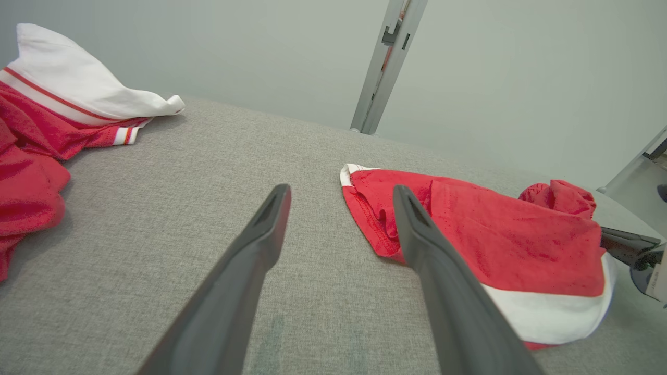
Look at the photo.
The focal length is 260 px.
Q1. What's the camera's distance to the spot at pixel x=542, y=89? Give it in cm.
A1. 67.7

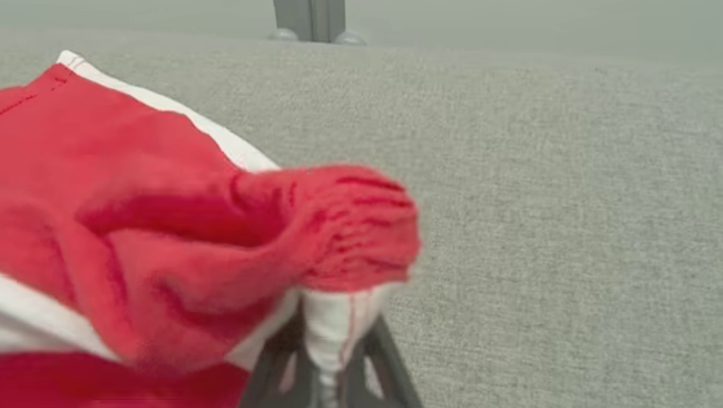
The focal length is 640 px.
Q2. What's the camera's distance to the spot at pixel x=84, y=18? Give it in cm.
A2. 72.0

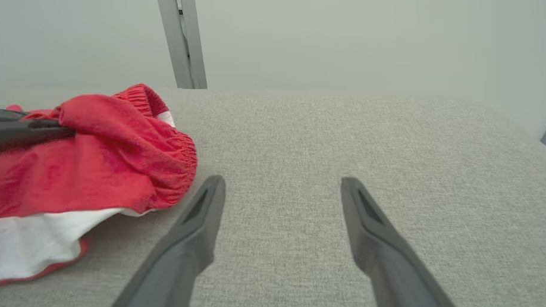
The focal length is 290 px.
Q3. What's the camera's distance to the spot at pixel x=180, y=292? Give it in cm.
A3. 7.1

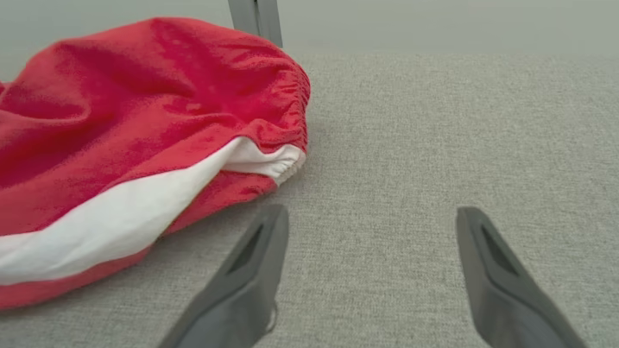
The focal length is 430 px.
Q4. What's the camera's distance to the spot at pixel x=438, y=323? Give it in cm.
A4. 16.5

